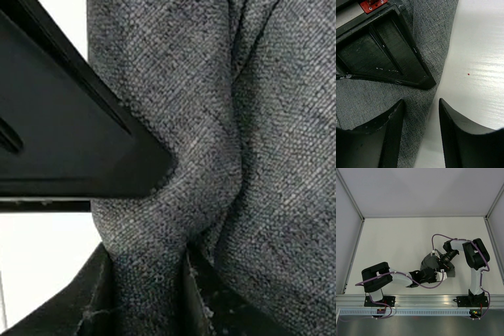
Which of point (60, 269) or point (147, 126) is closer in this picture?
point (147, 126)

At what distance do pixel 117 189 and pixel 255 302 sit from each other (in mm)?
50

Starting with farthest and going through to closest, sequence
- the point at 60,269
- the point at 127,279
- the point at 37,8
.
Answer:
the point at 60,269 → the point at 127,279 → the point at 37,8

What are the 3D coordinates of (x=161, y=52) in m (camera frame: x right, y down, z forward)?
(-0.002, -0.028, 0.126)

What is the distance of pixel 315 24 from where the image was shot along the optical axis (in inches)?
4.78

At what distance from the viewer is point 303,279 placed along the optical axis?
0.407 ft

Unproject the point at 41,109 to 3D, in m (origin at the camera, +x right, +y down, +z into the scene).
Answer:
(-0.027, -0.013, 0.111)

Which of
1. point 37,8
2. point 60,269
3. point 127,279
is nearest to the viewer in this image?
point 37,8

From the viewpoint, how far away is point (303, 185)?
12.2cm

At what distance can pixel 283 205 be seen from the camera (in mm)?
126

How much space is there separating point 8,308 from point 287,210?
0.181 m

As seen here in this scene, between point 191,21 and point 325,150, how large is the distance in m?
0.044

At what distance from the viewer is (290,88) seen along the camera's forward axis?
0.126 m

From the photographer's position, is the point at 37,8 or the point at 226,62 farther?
the point at 226,62

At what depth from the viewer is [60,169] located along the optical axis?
0.367 ft

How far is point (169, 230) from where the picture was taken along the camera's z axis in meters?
0.127

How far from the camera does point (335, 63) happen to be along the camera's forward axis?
11.7cm

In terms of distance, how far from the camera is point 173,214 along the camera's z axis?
0.415 feet

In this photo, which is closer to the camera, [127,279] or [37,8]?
[37,8]

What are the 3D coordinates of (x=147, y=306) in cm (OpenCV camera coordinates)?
(-0.5, 3.5, 12.9)

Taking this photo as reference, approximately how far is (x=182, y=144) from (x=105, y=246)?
3.4cm

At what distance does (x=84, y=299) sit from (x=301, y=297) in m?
0.054
